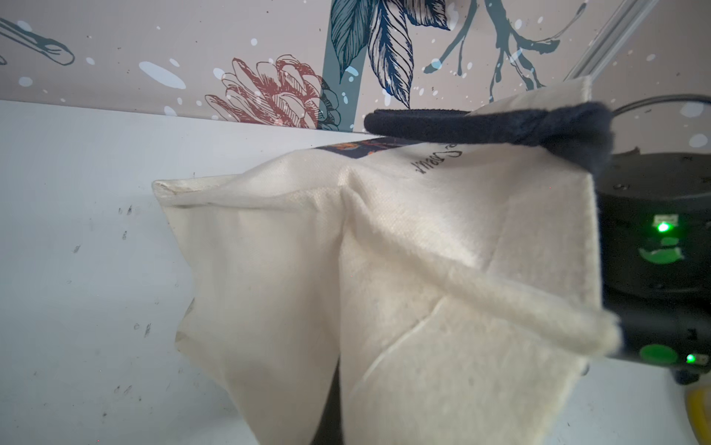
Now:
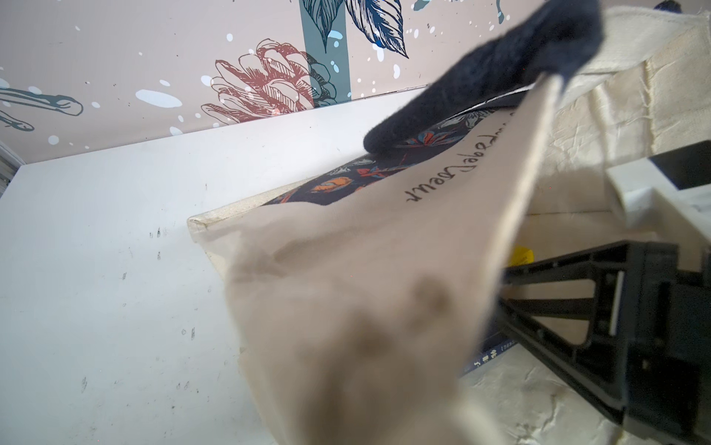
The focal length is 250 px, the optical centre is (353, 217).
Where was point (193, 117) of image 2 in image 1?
[193, 104]
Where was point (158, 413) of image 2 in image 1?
[84, 420]
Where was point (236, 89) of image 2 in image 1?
[245, 90]
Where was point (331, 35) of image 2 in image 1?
[348, 70]
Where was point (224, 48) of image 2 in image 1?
[245, 49]
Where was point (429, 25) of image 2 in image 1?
[433, 88]
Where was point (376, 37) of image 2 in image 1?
[387, 84]
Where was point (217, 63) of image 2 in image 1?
[234, 61]
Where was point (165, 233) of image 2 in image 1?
[138, 212]
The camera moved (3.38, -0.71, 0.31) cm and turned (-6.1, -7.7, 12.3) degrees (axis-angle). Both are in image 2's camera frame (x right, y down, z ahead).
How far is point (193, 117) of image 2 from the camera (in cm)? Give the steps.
In image 1: (193, 104)
Lens distortion: small, but non-square pixels can throw off triangulation
Depth ≈ 49.6 cm
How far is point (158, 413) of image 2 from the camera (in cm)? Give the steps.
In image 1: (84, 420)
Lens distortion: small, but non-square pixels can throw off triangulation
Depth ≈ 22.8 cm
